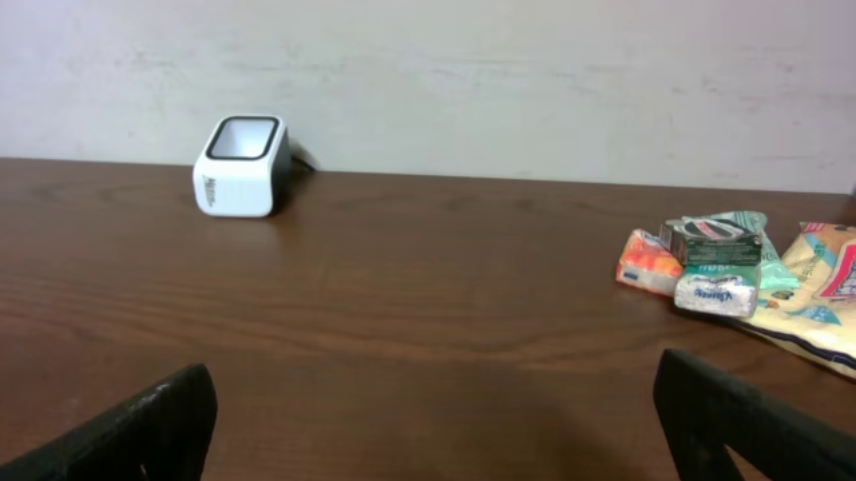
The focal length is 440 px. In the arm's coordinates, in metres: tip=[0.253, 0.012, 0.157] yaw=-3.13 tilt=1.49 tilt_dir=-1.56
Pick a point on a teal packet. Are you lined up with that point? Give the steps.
Teal packet: pixel (777, 278)
Going straight down, the gripper lands: below the image
Gap right in the image: about 0.303 m
Gap up in the image: about 0.243 m
Image right, in the arm's axes = (cos(yaw), sin(yaw)) = (cos(-3.13), sin(-3.13)) = (-1.000, -0.012)
Image up, in the arm's axes = (-sin(yaw), cos(yaw)) = (0.012, -1.000)
Move = gap right * image right + gap up * image up = 0.303 * (-1.000, -0.012) + 0.243 * (0.012, -1.000) = (-0.300, -0.247) m
Goal = tip + move = (0.253, 0.012) + (-0.300, -0.247) = (-0.047, -0.235) m
Distance to move = sqrt((-0.300)^2 + (-0.247)^2) = 0.389 m
Lined up (within 0.02 m)? 0.389 >= 0.02, so no
